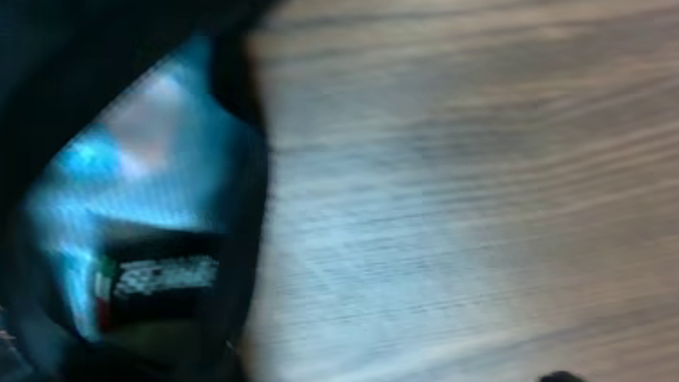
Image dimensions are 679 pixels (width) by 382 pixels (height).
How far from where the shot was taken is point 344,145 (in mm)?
182

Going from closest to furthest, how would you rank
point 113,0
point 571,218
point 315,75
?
point 113,0 → point 315,75 → point 571,218

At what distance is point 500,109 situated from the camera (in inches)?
7.13

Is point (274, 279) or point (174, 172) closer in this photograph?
point (174, 172)

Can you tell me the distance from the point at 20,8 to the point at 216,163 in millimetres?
65

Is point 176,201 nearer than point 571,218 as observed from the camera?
Yes

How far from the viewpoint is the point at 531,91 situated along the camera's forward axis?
0.179 meters

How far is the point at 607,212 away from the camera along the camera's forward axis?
202 mm

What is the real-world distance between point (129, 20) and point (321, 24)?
2.04 inches

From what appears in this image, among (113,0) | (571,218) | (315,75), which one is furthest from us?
(571,218)

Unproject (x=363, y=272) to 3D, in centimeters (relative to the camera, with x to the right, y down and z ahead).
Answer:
(0.8, 2.8, 20.5)

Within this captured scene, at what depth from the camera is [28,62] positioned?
148mm

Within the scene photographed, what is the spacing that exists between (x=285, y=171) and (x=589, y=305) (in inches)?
4.86

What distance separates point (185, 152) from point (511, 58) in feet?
0.321

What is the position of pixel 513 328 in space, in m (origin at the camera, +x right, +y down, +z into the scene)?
(0.064, 0.051, 0.223)

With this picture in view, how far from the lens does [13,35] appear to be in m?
0.146

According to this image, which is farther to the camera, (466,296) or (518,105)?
(466,296)

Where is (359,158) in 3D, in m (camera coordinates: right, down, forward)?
(0.006, -0.010, 0.185)

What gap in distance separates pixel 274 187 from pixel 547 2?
0.096 m

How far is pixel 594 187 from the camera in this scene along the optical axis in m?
0.197

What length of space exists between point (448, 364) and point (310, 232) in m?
0.081

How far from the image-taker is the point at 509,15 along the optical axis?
0.551ft

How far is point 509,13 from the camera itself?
0.168 m
